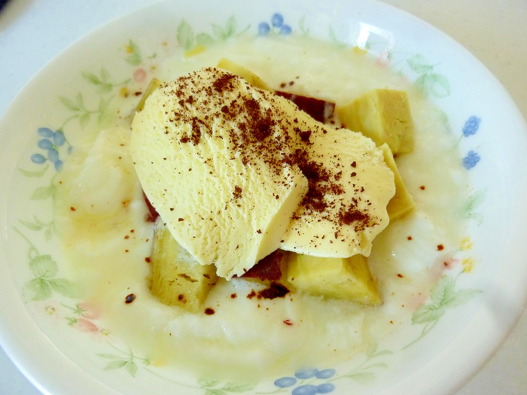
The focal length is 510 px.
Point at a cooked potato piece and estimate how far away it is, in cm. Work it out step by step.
Pixel: (178, 273)
Endpoints: (156, 223), (200, 308)
Span in pixels = √((200 - 156)² + (308 - 223)²) = 96 px
True span ≈ 3.2 cm
Depth = focal length × true span / span in pixels = 510 × 3.2 / 96 = 17.0 cm
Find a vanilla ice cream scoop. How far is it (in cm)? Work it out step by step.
Pixel: (216, 169)
Endpoints: (180, 77), (256, 261)
Span in pixels = √((256 - 180)² + (261 - 77)²) = 199 px
True span ≈ 6.6 cm
Depth = focal length × true span / span in pixels = 510 × 6.6 / 199 = 16.9 cm
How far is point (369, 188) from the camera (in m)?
0.165
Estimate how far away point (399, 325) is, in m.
0.162
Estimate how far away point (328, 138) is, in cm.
18.1
